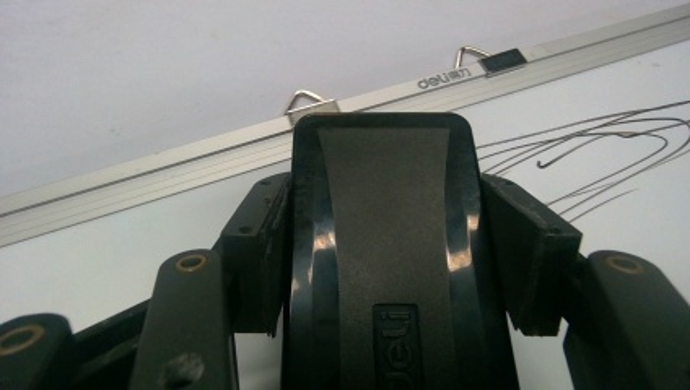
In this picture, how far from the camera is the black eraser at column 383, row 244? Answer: 7.9 cm
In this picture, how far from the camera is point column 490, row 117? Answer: 13.4 cm
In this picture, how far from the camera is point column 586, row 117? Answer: 13.8 cm
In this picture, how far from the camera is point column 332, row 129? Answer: 9.5 cm
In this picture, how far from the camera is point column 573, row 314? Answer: 6.4 cm
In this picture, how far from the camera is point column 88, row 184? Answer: 11.8 cm
